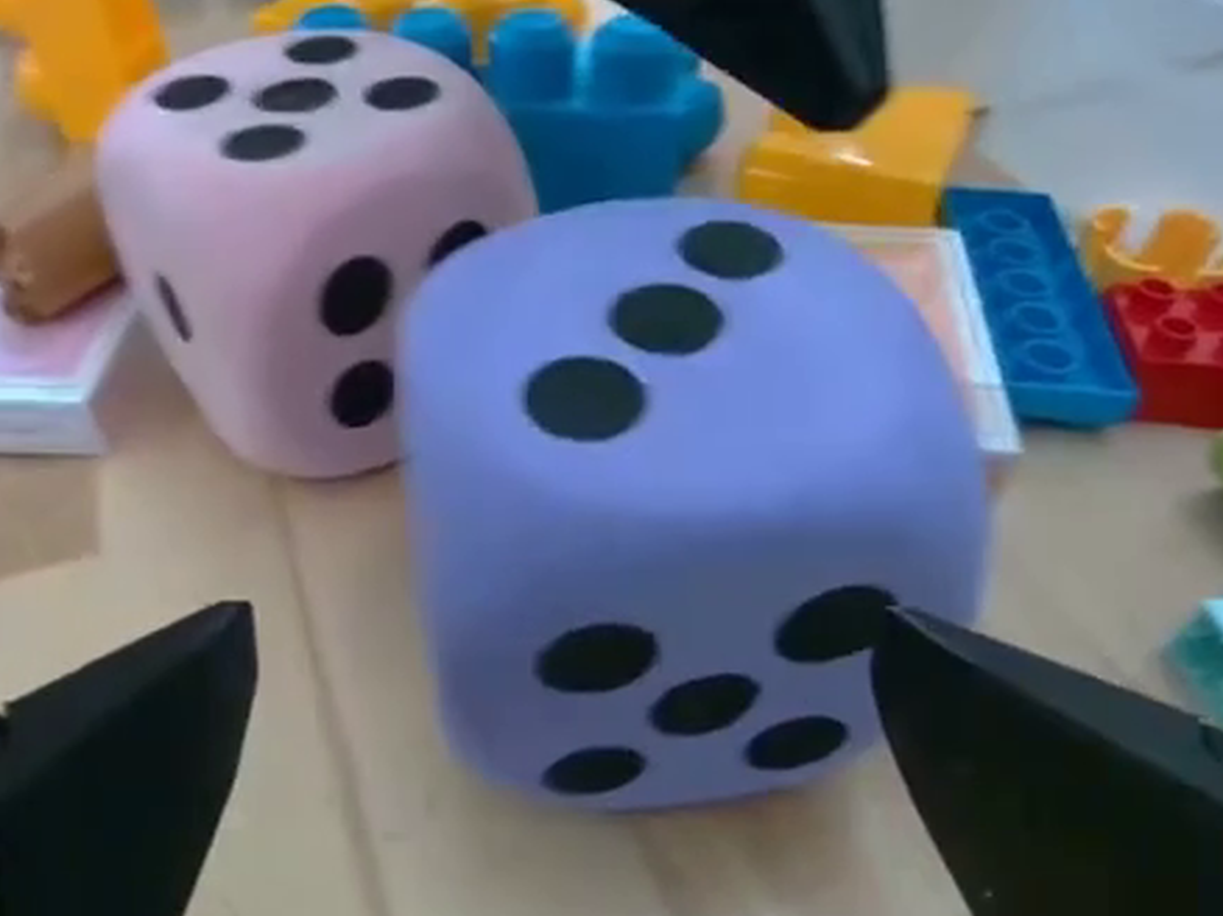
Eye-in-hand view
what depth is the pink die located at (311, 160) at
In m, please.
The camera is 0.175 m from the pink die located at (311, 160).
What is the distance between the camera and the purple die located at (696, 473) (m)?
Approximately 0.111 m.
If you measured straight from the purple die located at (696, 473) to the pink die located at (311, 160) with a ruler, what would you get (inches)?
About 4.2 in.
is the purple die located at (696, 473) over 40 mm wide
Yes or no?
Yes.
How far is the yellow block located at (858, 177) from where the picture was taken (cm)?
Estimated at 25.9 cm.
